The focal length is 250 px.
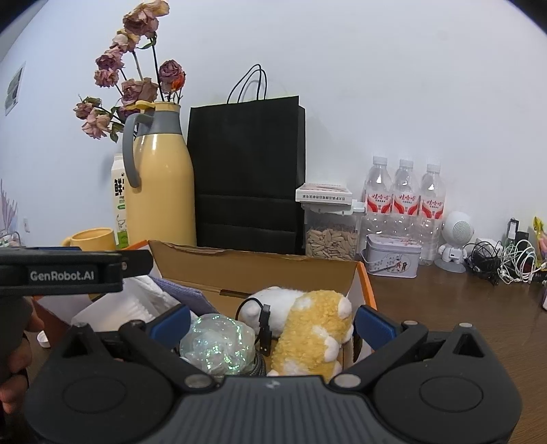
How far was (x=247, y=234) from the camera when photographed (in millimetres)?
505

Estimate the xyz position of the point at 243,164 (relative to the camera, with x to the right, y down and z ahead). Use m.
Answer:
(-0.061, -0.162, 0.479)

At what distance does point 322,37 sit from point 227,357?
659 millimetres

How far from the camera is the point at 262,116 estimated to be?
1.443 feet

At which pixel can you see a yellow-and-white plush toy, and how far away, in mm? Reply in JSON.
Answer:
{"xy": [308, 328], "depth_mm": 199}

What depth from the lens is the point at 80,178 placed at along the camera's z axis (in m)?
0.742

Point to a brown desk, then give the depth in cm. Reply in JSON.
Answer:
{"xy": [444, 307], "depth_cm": 32.0}

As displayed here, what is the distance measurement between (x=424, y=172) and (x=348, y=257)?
28.0cm

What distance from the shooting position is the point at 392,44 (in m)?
0.409

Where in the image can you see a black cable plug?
(265, 324)

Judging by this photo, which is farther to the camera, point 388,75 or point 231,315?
point 388,75

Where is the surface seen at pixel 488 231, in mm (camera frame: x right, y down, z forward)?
(544, -39, 473)

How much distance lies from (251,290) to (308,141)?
0.366m

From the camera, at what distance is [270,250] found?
0.498 metres

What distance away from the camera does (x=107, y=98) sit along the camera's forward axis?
2.040 ft

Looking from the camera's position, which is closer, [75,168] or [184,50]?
[184,50]

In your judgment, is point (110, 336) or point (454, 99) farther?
point (454, 99)

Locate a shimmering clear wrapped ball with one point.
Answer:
(219, 345)

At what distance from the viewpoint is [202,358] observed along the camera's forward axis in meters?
0.174

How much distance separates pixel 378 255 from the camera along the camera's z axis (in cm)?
43.4

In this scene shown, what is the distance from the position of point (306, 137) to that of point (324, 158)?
0.206 feet
